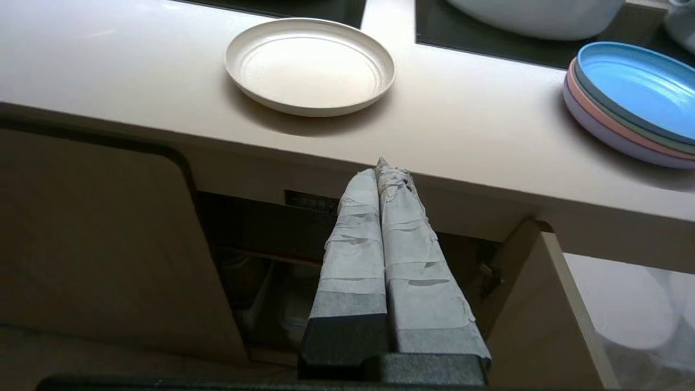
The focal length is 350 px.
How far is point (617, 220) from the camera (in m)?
0.361
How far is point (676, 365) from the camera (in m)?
0.704
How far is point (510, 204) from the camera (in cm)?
36.7
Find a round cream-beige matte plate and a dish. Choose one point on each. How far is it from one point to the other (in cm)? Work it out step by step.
Round cream-beige matte plate: at (310, 67), depth ≈ 42.4 cm
Dish: at (640, 82), depth ≈ 45.4 cm
Offset across the image ≈ 43.2 cm
Depth offset = 45.4 − 42.4 = 3.0 cm
Distance = √(offset across the image² + depth offset²) = √(43.2² + 3.0²) = 43.3 cm
